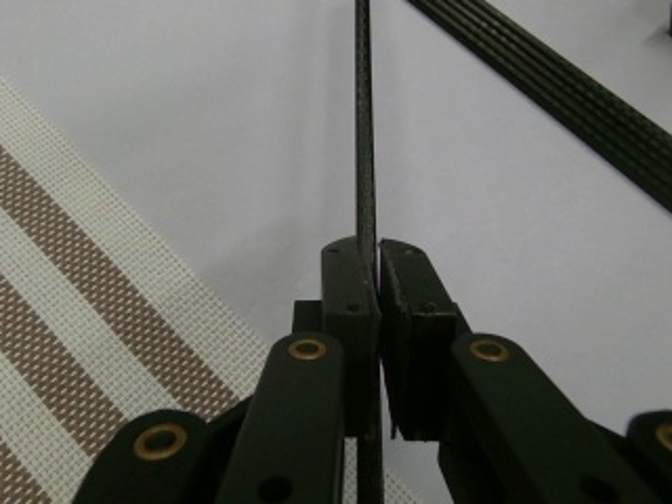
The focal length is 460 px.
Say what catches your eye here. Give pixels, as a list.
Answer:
- held rod [366, 148]

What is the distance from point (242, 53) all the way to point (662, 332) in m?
0.171

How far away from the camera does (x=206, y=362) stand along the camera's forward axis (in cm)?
12.2

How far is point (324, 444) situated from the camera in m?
0.052

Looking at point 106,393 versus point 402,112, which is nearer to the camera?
point 106,393

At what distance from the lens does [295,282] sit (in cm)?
13.5

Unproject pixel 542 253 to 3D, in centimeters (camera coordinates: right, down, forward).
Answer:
(6.9, 0.0, 15.3)

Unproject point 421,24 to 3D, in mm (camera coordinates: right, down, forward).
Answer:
(34, -91, 182)

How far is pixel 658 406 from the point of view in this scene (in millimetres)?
139

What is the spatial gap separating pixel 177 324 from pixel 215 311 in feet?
0.035

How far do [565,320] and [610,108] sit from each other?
90 mm

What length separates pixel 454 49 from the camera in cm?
18.0

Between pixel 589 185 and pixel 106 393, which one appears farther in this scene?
pixel 589 185

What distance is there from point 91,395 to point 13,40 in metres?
0.121

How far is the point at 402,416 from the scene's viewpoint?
78 mm

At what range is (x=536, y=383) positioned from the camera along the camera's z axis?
2.50 inches

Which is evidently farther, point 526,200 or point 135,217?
point 526,200

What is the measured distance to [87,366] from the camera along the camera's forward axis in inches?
4.60
